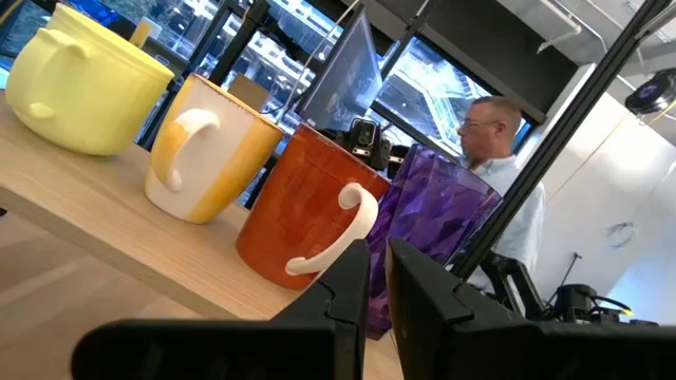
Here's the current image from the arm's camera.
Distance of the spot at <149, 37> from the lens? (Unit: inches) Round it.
68 inches

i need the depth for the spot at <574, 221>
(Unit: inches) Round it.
133 inches

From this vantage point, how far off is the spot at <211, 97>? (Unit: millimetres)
243 millimetres

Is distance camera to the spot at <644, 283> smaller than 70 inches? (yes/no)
No

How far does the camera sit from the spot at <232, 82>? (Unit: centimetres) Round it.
125 centimetres

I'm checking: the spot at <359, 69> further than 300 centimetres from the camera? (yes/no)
No

